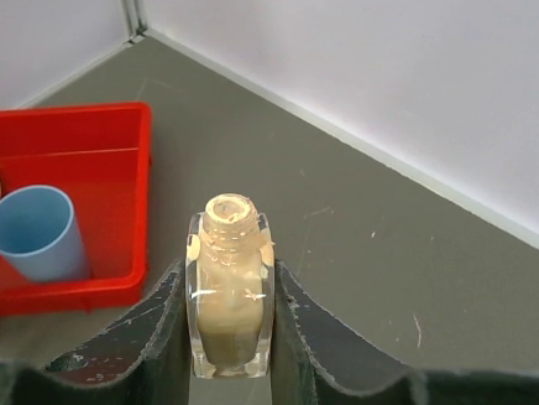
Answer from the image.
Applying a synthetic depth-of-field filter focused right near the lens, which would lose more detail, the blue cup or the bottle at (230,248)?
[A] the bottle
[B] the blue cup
[B] the blue cup

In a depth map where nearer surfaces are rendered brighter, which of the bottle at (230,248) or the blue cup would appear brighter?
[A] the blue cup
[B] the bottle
[B] the bottle

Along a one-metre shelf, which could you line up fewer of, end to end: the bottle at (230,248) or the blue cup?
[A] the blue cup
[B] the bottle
[A] the blue cup

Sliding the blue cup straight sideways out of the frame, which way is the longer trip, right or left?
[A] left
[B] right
[B] right

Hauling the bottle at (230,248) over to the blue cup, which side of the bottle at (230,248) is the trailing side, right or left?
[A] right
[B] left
[A] right

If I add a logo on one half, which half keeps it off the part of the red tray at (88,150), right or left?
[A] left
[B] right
[B] right

